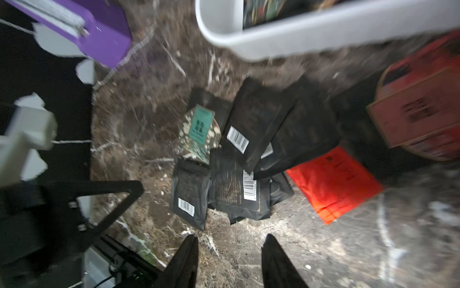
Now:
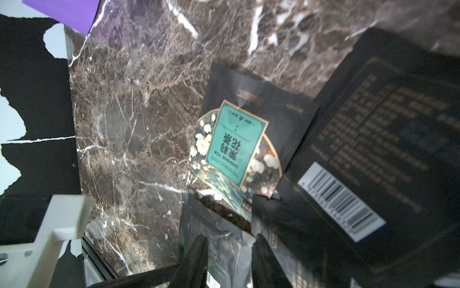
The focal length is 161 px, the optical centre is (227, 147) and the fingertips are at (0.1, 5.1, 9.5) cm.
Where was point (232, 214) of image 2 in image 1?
[201, 163]
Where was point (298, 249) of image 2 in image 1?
[227, 166]
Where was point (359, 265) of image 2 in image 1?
[244, 162]
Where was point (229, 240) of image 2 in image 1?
[199, 175]
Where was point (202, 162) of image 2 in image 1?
[186, 138]
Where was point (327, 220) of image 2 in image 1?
[235, 149]
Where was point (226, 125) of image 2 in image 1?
[197, 116]
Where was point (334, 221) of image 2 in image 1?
[237, 148]
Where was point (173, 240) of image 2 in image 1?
[167, 193]
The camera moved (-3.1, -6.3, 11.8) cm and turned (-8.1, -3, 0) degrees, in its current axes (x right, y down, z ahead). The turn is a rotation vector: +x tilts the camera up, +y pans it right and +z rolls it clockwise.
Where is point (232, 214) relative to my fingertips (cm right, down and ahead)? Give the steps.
Same point in image 1: (201, 163)
Lens distortion: small
With the camera's turn undone = (201, 163) rotated by (8.1, 3, 0) degrees = (210, 140)
Disparity in y = 140 - 214 = -74 px
Pixels from centre = 140 - 147 = -7 px
Depth = (focal length × move down - pixels from centre × move ahead) / disparity = (161 × (-6.3) - (-7) × 11.8) / (-74) = (-1014.3 - (-82.6)) / (-74) = -931.7 / (-74) = 12.6 cm
Right of the camera ≈ 0.4 cm
Down from the camera ≈ 4.8 cm
From the fingertips = (right, down, depth) - fingertips = (0.4, 4.8, 12.6) - (0.1, 5.1, 9.5) = (0.3, -0.3, 3.1) cm
If I closed now, would that point be between the fingertips? no
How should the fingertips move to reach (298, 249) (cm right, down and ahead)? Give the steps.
Same point in image 1: (227, 166)
Lens distortion: small
With the camera's turn undone = (227, 166) rotated by (8.1, 3, 0) degrees = (235, 143)
Disparity in y = 143 - 249 = -106 px
Pixels from centre = 143 - 147 = -4 px
Depth = (focal length × move down - pixels from centre × move ahead) / disparity = (161 × (-6.3) - (-4) × 11.8) / (-106) = (-1014.3 - (-47.2)) / (-106) = -967.1 / (-106) = 9.1 cm
Right of the camera ≈ 4.0 cm
Down from the camera ≈ 5.4 cm
From the fingertips = (right, down, depth) - fingertips = (4.0, 5.4, 9.1) - (0.1, 5.1, 9.5) = (3.9, 0.3, -0.4) cm
If I closed now, would that point be between the fingertips? maybe
